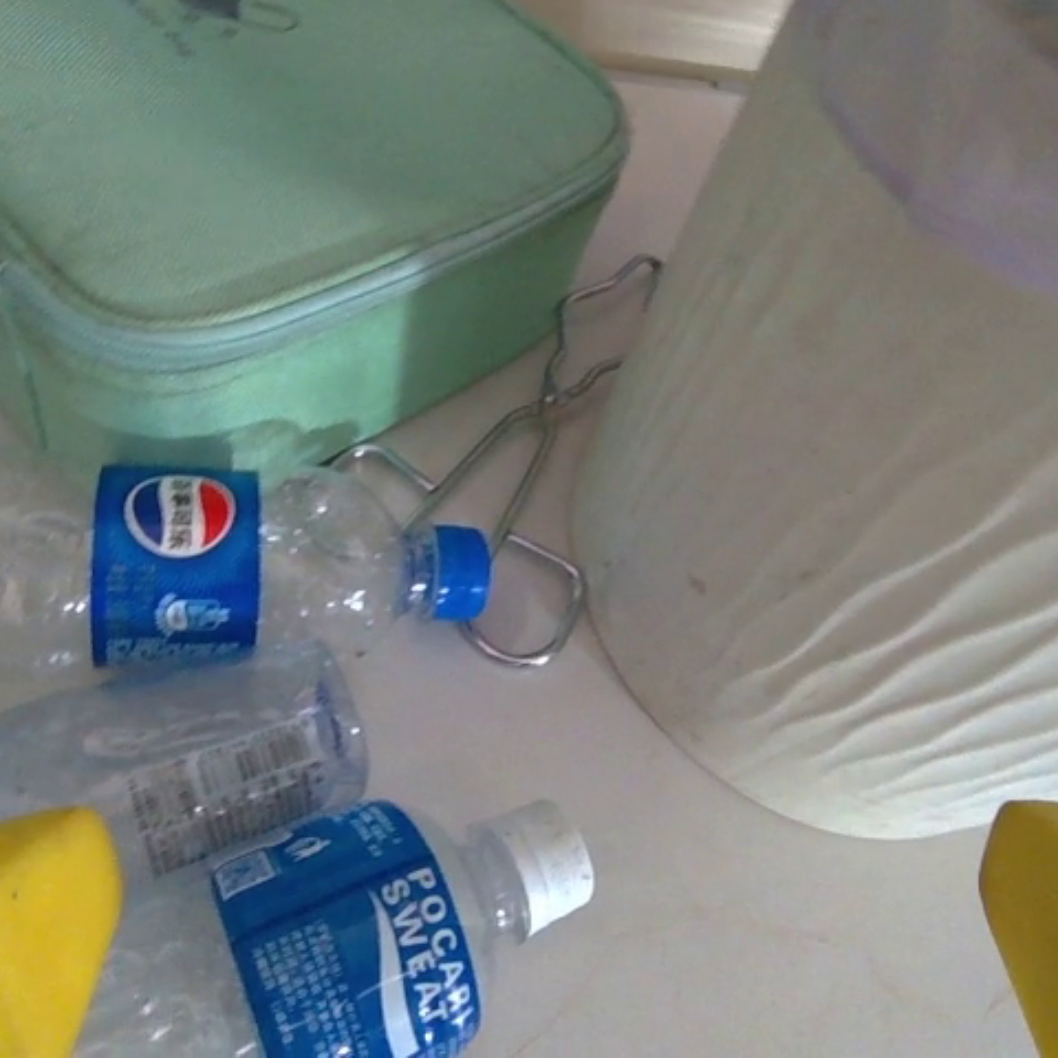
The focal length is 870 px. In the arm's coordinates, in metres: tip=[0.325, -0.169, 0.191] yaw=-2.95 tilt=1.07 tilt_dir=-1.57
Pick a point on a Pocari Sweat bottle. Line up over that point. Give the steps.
Pocari Sweat bottle: at (355, 937)
Going straight down, the gripper lands at: (381, 973)
Offset right in the image ~ -0.006 m
Offset up in the image ~ 0.007 m
Image right, in the arm's axes = (cos(yaw), sin(yaw)) = (cos(-2.95), sin(-2.95)) = (-0.982, -0.190)
Image up, in the arm's axes = (-sin(yaw), cos(yaw)) = (0.190, -0.982)
Move = offset right * image right + offset up * image up = -0.006 * (-0.982, -0.190) + 0.007 * (0.190, -0.982) = (0.007, -0.006) m
New position = tip + move = (0.325, -0.169) + (0.007, -0.006) = (0.332, -0.175) m
Length of the move = sqrt(0.007**2 + (-0.006)**2) = 0.009 m
Lined up before the move (within 0.02 m)? 0.009 < 0.02, so yes
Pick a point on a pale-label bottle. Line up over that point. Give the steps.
Pale-label bottle: at (157, 761)
Going straight down, the gripper lands at: (381, 973)
Offset right in the image ~ -0.054 m
Offset up in the image ~ 0.043 m
Image right, in the arm's axes = (cos(yaw), sin(yaw)) = (cos(-2.95), sin(-2.95)) = (-0.982, -0.190)
Image up, in the arm's axes = (-sin(yaw), cos(yaw)) = (0.190, -0.982)
Move = offset right * image right + offset up * image up = -0.054 * (-0.982, -0.190) + 0.043 * (0.190, -0.982) = (0.061, -0.032) m
New position = tip + move = (0.325, -0.169) + (0.061, -0.032) = (0.386, -0.201) m
Length of the move = sqrt(0.061**2 + (-0.032)**2) = 0.069 m
Lined up before the move (within 0.02 m)? 0.069 >= 0.02, so no
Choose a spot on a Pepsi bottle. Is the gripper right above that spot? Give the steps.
Pepsi bottle: at (179, 563)
Going straight down, the gripper lands at: (381, 973)
Offset right in the image ~ -0.059 m
Offset up in the image ~ 0.094 m
Image right, in the arm's axes = (cos(yaw), sin(yaw)) = (cos(-2.95), sin(-2.95)) = (-0.982, -0.190)
Image up, in the arm's axes = (-sin(yaw), cos(yaw)) = (0.190, -0.982)
Move = offset right * image right + offset up * image up = -0.059 * (-0.982, -0.190) + 0.094 * (0.190, -0.982) = (0.076, -0.081) m
New position = tip + move = (0.325, -0.169) + (0.076, -0.081) = (0.401, -0.250) m
Length of the move = sqrt(0.076**2 + (-0.081)**2) = 0.111 m
Lined up (within 0.02 m)? 0.111 >= 0.02, so no
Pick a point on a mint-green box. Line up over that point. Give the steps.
Mint-green box: at (223, 199)
Going straight down, the gripper lands at: (381, 973)
Offset right in the image ~ -0.066 m
Offset up in the image ~ 0.189 m
Image right, in the arm's axes = (cos(yaw), sin(yaw)) = (cos(-2.95), sin(-2.95)) = (-0.982, -0.190)
Image up, in the arm's axes = (-sin(yaw), cos(yaw)) = (0.190, -0.982)
Move = offset right * image right + offset up * image up = -0.066 * (-0.982, -0.190) + 0.189 * (0.190, -0.982) = (0.101, -0.173) m
New position = tip + move = (0.325, -0.169) + (0.101, -0.173) = (0.426, -0.342) m
Length of the move = sqrt(0.101**2 + (-0.173)**2) = 0.200 m
Lined up before the move (within 0.02 m)? 0.200 >= 0.02, so no
